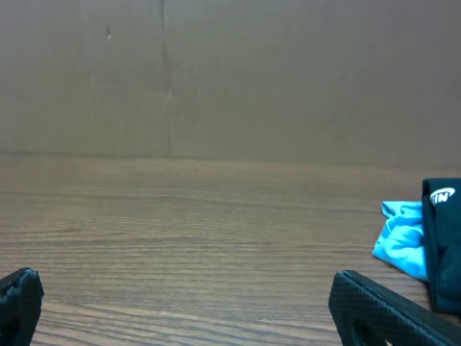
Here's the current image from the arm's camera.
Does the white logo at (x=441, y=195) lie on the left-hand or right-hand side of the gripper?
right
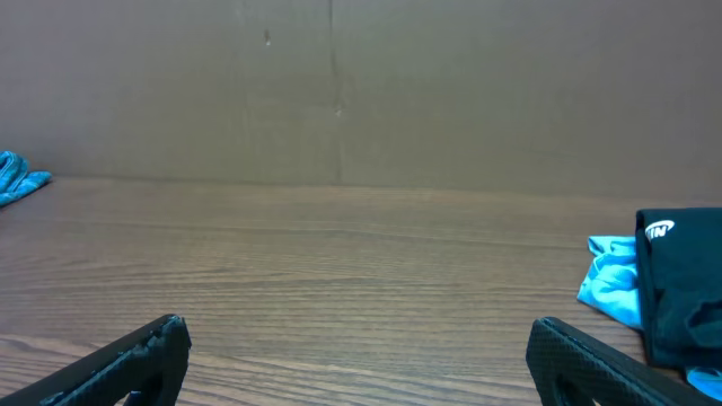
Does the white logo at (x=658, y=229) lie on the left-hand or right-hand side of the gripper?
right
